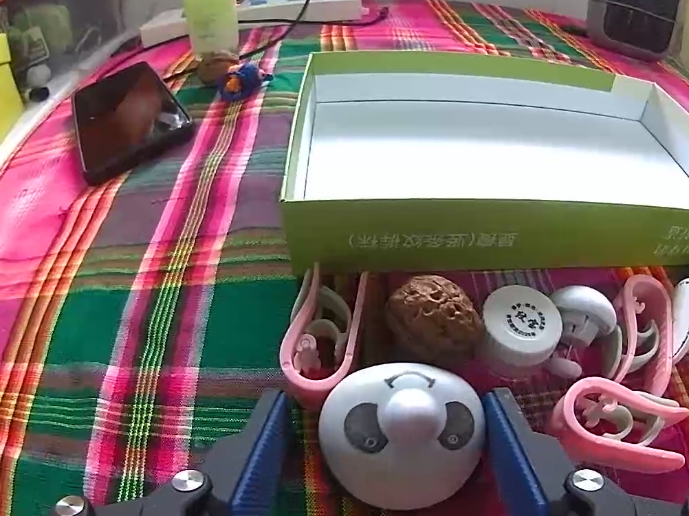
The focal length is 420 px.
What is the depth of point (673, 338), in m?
0.123
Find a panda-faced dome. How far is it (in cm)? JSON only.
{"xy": [402, 445], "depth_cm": 9.7}
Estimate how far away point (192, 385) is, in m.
0.128
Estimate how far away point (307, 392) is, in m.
0.112
